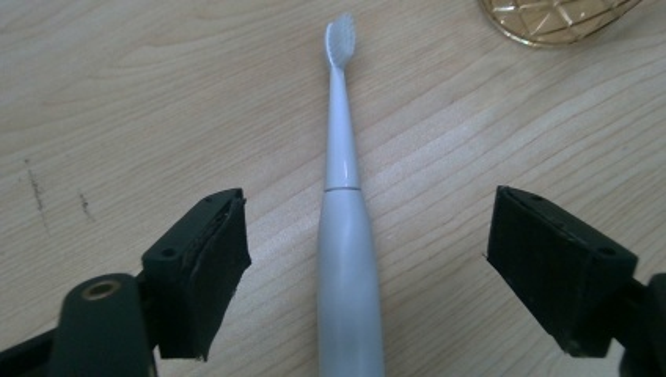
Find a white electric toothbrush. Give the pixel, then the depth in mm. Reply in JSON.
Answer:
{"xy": [343, 236], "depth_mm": 131}

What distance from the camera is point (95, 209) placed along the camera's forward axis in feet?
0.54

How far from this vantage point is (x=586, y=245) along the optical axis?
66 mm

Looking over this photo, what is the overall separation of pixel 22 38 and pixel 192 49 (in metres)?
0.10

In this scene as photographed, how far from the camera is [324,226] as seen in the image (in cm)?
13.6

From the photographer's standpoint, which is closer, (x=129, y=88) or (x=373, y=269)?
(x=373, y=269)

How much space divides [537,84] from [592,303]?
126mm

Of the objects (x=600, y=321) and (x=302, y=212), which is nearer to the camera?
(x=600, y=321)

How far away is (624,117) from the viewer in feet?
0.50

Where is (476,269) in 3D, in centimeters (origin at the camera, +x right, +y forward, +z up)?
(6.2, 14.4, -3.5)

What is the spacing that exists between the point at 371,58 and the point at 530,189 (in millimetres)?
96

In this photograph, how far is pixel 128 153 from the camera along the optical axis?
16.8 centimetres

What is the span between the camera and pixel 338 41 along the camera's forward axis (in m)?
0.15

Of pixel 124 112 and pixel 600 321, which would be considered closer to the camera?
pixel 600 321

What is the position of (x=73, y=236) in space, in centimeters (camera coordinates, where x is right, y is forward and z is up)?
(-12.3, 16.1, -2.3)

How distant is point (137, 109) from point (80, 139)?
0.106 ft

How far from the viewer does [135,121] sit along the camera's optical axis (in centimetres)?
17.1

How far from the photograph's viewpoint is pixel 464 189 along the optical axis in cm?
15.2
